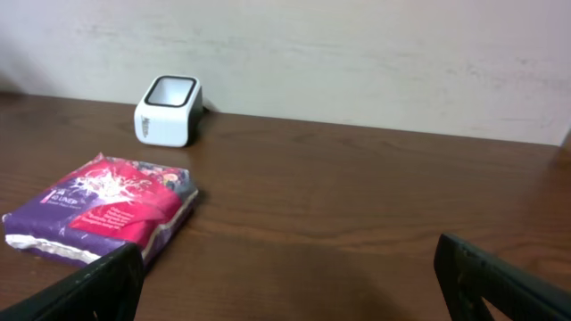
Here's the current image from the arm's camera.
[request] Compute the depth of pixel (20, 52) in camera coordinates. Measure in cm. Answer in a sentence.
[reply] In this image, the depth of pixel (20, 52) is roughly 58.9 cm.
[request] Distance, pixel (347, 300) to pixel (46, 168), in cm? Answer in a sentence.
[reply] Pixel (347, 300) and pixel (46, 168) sit about 43.9 cm from each other.
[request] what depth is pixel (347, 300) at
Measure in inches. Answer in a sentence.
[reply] The z-distance from the camera to pixel (347, 300) is 10.5 in.
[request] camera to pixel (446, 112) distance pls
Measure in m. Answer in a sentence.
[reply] From the viewpoint of this photo, pixel (446, 112) is 0.579 m away.
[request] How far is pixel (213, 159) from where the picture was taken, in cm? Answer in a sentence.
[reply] The estimated depth of pixel (213, 159) from the camera is 46.4 cm.
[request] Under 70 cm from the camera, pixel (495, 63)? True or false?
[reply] True
